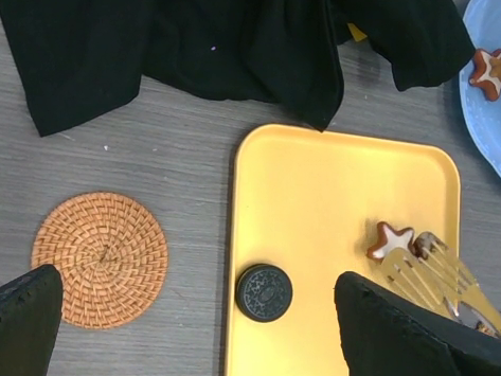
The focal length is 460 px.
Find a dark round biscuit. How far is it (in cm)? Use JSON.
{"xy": [264, 291], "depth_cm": 35.6}
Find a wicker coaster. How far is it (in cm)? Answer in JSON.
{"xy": [100, 258], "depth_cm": 32.7}
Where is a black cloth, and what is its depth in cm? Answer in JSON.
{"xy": [221, 33], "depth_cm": 34.1}
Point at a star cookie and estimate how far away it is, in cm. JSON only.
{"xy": [391, 240], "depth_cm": 39.3}
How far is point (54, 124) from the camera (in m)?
0.314
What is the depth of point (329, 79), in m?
0.350
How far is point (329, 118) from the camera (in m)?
0.360
